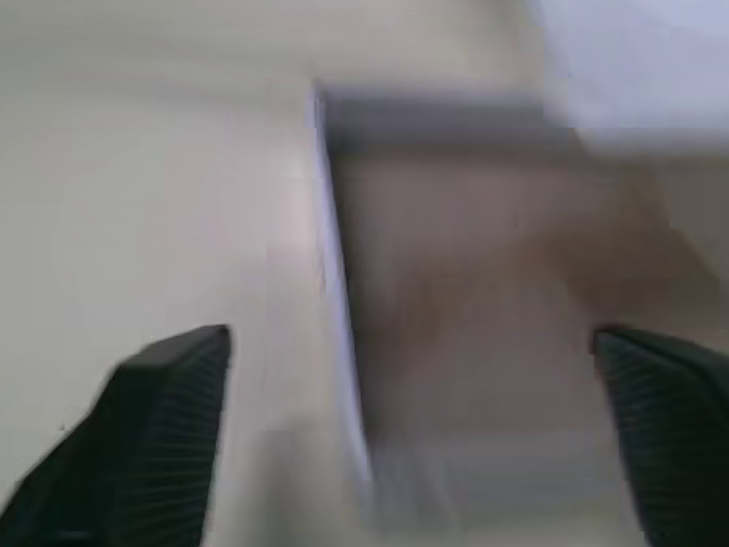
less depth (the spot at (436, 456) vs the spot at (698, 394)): spot at (698, 394)
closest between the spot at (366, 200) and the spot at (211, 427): spot at (211, 427)
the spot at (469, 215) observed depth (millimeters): 164
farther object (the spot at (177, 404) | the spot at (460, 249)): spot at (460, 249)
